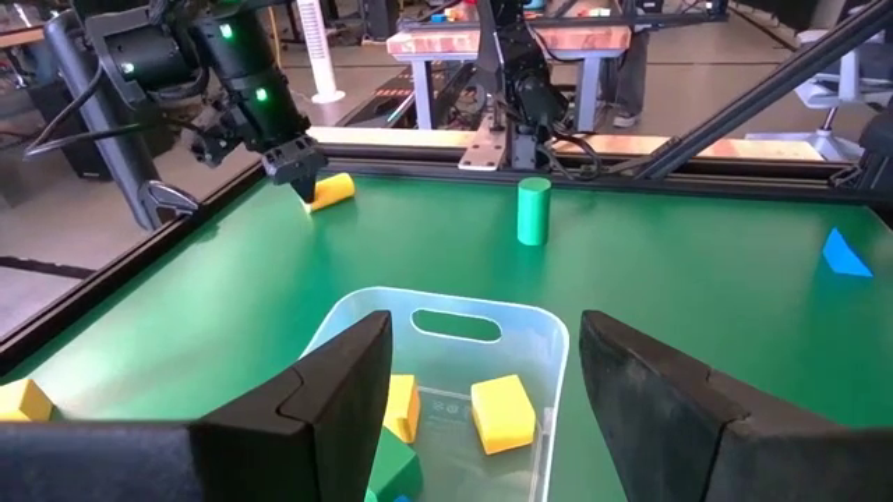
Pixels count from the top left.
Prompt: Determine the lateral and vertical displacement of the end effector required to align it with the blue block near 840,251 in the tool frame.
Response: The gripper should go 322 millimeters to the right and 72 millimeters down.

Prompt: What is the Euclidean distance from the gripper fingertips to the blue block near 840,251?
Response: About 422 millimeters straight-line.

